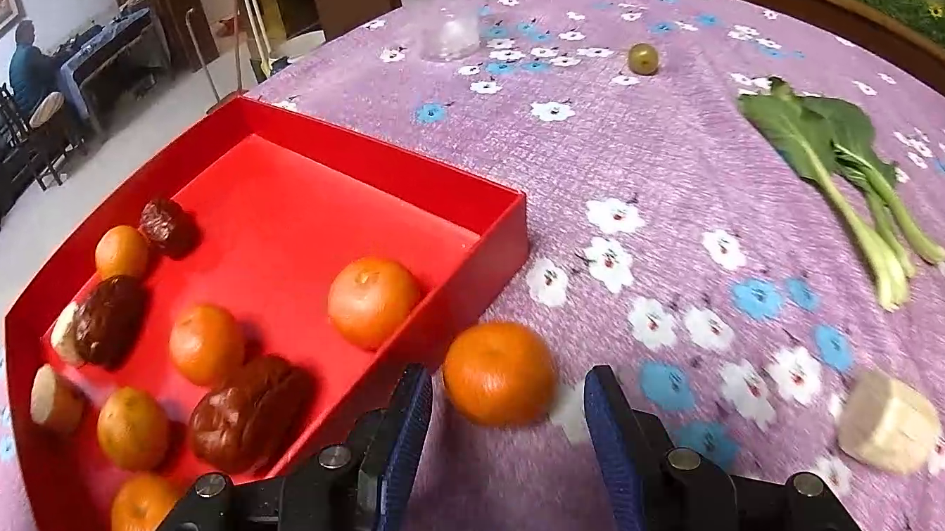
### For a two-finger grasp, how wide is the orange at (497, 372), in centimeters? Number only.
3.3

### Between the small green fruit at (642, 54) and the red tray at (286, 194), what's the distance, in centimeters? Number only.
25.1

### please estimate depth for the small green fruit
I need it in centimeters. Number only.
27.1

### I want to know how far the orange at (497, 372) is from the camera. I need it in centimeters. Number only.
11.8

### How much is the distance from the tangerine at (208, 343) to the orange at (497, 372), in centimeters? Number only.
10.4

